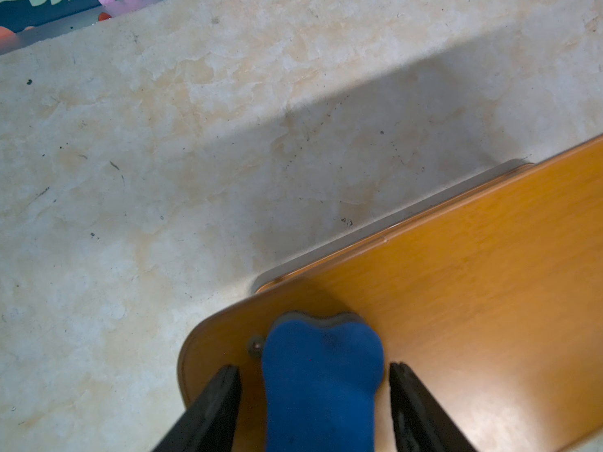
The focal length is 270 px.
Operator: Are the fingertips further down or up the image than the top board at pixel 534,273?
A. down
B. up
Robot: A
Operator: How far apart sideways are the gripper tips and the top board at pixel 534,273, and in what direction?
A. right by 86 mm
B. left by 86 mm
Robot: A
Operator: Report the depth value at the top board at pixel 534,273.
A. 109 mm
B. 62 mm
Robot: A
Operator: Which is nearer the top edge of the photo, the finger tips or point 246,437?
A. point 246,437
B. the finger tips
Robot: B
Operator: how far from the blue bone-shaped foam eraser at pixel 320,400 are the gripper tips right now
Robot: 15 mm
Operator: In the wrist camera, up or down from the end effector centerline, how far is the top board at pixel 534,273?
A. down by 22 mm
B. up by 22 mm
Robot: B
